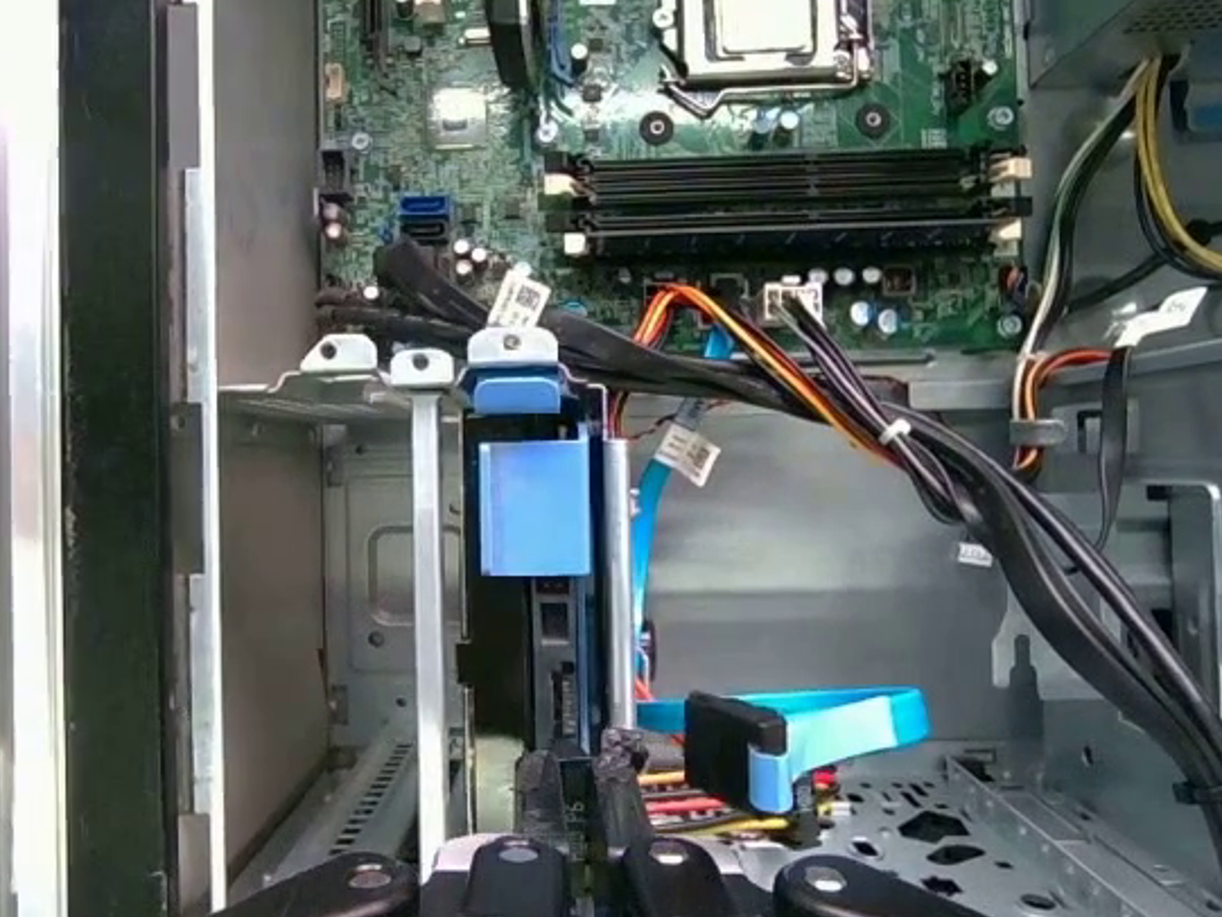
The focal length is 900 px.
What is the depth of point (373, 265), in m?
0.287
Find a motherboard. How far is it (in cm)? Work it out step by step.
Pixel: (744, 93)
Opposite edges: (324, 123), (1019, 123)
Span in pixels = 1019 − 324 = 695 px
Physical span ≈ 24.3 cm
Depth = focal length × physical span / span in pixels = 900 × 24.3 / 695 = 31.5 cm
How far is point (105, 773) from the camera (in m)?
0.159
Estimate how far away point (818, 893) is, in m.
0.103
